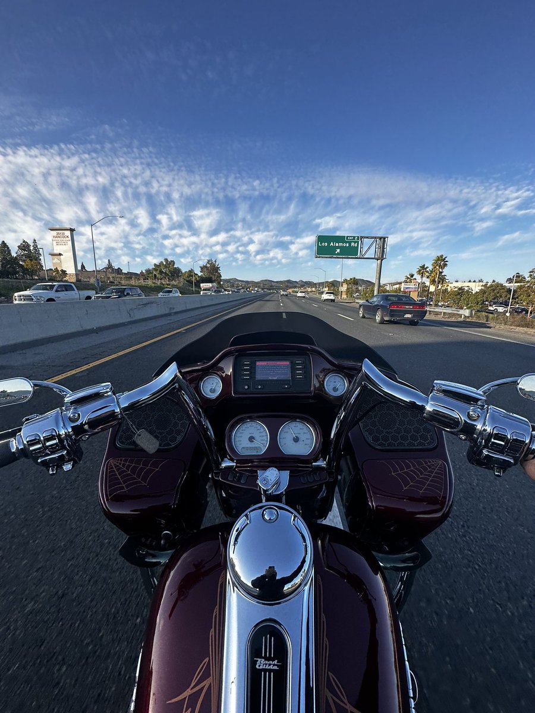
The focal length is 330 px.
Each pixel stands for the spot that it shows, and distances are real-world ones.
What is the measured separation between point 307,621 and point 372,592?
0.84ft

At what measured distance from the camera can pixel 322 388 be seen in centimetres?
184

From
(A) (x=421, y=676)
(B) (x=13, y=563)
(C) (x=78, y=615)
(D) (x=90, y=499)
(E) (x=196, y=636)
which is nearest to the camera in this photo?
(E) (x=196, y=636)

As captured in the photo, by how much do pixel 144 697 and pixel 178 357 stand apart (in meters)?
1.68

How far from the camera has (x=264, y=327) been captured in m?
2.87

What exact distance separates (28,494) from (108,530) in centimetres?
85

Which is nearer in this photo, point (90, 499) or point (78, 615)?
point (78, 615)

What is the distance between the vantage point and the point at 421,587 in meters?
1.75

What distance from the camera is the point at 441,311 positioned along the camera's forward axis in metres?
25.8

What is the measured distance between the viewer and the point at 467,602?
1685 mm

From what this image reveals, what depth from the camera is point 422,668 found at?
54.7 inches

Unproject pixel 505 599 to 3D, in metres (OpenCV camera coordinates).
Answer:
(1.23, 1.26, 1.71)

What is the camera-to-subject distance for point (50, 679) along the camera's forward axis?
135 centimetres

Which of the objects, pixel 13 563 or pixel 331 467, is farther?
pixel 13 563

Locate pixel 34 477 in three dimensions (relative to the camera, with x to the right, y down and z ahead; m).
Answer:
(-1.95, 1.02, 2.76)

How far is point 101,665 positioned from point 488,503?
2620 millimetres

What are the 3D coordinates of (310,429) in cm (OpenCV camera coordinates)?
(22, 39, 174)

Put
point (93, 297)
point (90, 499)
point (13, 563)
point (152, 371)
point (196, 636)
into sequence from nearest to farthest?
point (196, 636), point (13, 563), point (90, 499), point (152, 371), point (93, 297)

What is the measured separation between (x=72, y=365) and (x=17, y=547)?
4905 millimetres

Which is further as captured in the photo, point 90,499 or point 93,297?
point 93,297

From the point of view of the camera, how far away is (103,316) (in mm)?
13438

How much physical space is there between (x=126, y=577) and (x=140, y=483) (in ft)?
2.52

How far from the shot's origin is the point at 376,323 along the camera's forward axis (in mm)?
15523
